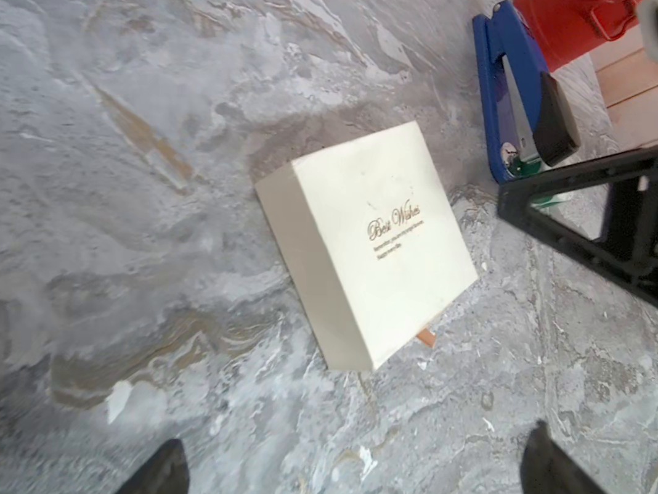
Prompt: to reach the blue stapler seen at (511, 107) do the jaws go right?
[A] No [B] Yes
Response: B

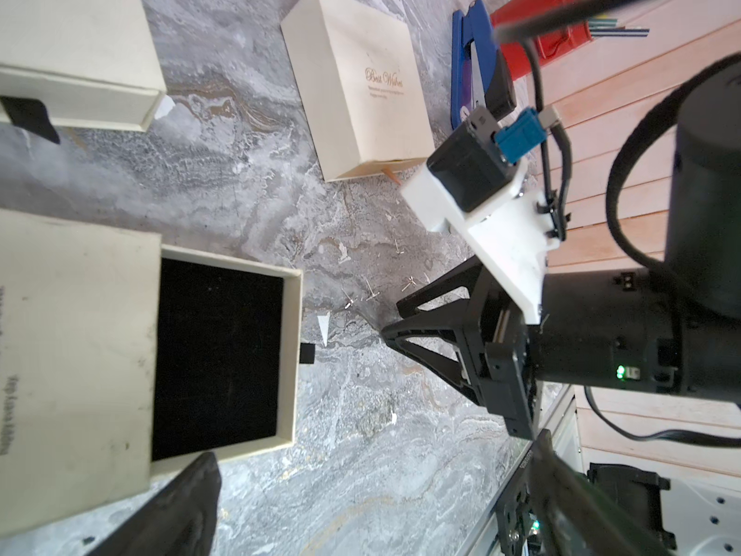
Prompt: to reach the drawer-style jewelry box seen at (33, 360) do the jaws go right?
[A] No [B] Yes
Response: A

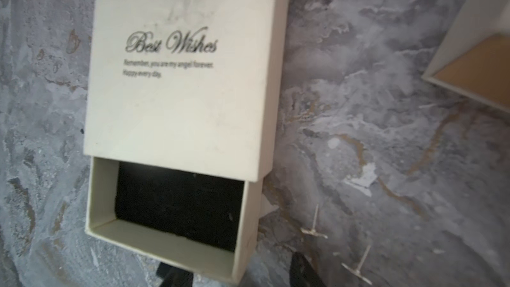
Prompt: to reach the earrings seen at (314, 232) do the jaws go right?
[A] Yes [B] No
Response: A

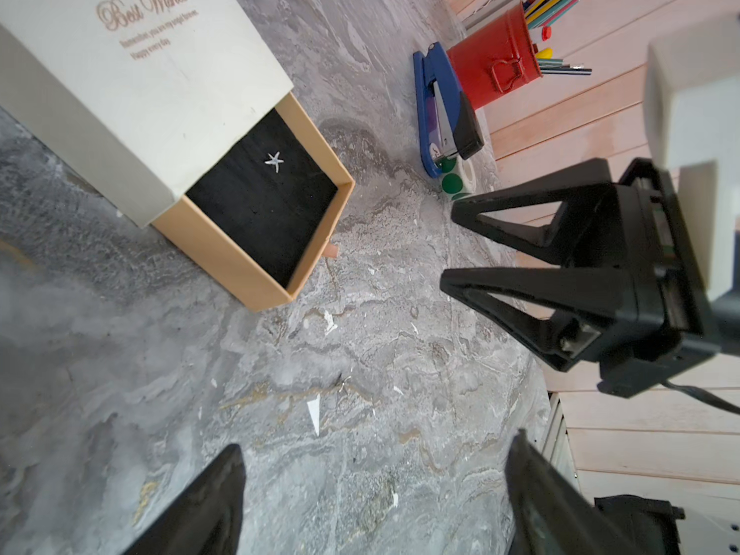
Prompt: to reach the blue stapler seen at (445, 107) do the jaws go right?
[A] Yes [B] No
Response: A

